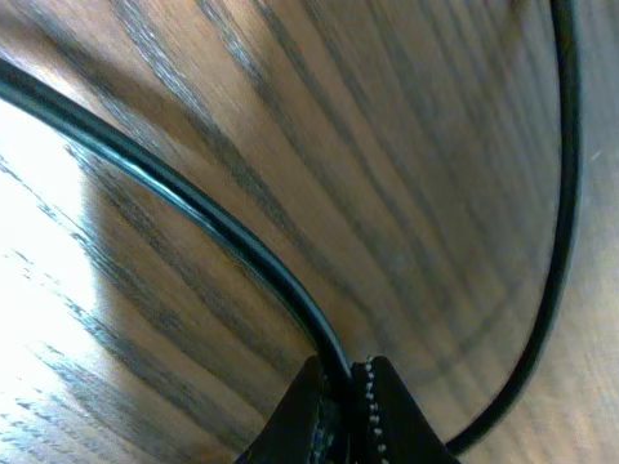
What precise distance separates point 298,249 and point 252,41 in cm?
4.1

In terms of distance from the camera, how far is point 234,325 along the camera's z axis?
0.301 feet

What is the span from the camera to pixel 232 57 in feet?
0.243

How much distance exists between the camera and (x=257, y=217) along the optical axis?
3.34 inches

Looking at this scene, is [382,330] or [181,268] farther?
[382,330]

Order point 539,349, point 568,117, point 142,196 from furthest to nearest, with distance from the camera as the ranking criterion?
point 539,349 → point 568,117 → point 142,196

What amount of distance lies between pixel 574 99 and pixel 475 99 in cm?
3.1

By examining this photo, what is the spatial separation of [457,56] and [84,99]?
0.070 metres

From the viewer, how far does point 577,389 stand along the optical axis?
0.141 metres

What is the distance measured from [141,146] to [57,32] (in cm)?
2.0

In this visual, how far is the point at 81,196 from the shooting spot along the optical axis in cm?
7.4

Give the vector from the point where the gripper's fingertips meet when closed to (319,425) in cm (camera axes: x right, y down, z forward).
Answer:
(-0.6, 0.0, -2.1)

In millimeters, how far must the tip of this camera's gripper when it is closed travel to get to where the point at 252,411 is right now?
24

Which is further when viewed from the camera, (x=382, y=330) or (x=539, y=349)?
(x=539, y=349)

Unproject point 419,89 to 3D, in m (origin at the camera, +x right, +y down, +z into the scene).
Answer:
(0.023, -0.030, 0.086)

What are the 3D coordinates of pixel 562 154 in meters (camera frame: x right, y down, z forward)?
(0.066, -0.020, 0.103)

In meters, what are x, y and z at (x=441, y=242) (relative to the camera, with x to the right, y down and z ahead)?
(0.033, 0.003, 0.101)

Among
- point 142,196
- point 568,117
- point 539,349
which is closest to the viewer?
point 142,196

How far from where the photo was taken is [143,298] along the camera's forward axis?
0.084m

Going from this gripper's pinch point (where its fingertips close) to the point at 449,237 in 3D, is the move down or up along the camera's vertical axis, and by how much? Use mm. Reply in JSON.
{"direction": "up", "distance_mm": 32}

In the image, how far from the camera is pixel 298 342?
0.321 ft

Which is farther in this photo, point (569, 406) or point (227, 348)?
point (569, 406)

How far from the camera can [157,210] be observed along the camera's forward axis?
78mm

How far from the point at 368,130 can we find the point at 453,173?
24 mm

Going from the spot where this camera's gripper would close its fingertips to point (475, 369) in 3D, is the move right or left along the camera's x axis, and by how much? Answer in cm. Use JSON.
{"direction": "right", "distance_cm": 4.1}

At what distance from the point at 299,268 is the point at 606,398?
142 millimetres

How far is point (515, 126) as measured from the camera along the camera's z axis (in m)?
0.096
